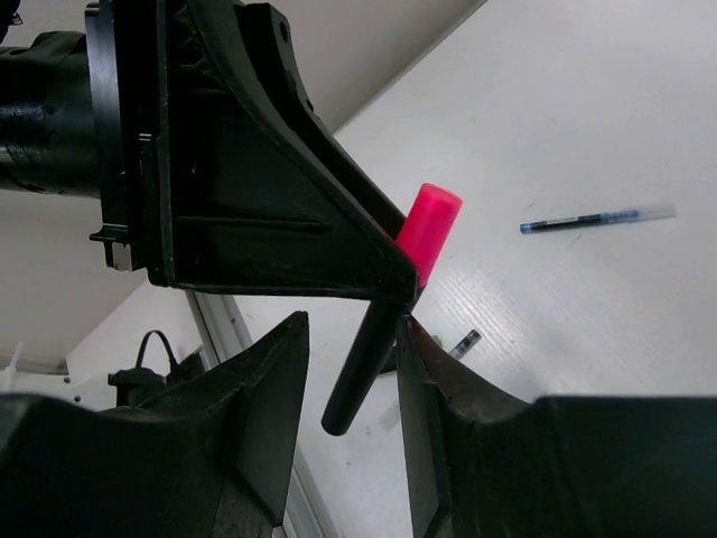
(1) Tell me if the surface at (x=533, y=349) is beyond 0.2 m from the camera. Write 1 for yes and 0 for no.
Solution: 1
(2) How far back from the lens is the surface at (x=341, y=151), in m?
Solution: 0.173 m
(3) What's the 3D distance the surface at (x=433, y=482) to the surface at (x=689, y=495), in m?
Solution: 0.041 m
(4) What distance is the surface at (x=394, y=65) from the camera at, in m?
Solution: 0.700 m
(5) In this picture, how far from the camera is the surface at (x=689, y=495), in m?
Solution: 0.030 m
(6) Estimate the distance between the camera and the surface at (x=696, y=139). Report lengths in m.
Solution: 0.433 m
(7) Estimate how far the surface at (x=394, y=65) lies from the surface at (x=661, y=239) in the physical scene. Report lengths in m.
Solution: 0.474 m
